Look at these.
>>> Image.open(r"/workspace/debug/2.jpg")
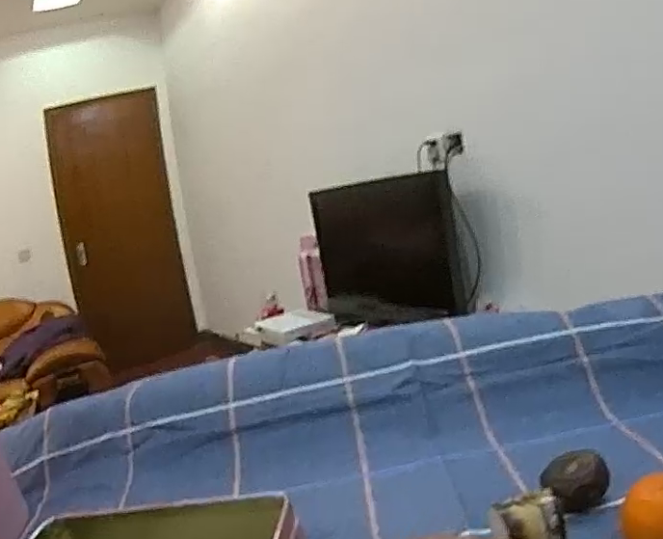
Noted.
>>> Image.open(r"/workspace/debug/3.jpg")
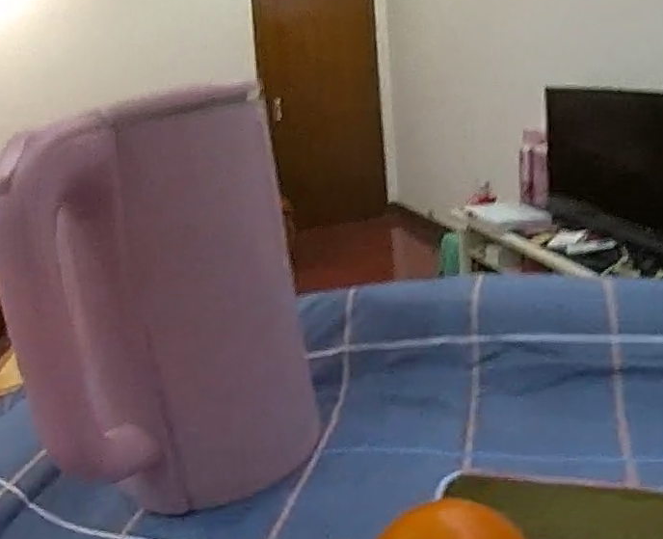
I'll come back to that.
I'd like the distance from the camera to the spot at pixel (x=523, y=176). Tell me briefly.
Close to 2.34 metres.

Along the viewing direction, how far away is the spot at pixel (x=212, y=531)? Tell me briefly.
About 0.28 metres from the camera.

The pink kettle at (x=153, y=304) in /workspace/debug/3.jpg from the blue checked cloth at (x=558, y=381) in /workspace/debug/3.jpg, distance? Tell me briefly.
About 0.24 metres apart.

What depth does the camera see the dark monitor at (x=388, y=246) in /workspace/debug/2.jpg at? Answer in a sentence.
It's 1.94 metres away.

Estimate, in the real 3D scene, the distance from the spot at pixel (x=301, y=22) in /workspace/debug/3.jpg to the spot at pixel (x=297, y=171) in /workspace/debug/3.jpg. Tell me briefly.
Roughly 1.13 metres.

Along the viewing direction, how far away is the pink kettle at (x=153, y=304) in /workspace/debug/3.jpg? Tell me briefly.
Somewhere near 0.27 metres.

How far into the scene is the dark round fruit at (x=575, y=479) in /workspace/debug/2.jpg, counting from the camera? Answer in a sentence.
It's roughly 0.27 metres from the lens.

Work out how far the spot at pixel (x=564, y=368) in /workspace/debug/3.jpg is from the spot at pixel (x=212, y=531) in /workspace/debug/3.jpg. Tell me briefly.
Roughly 0.23 metres.

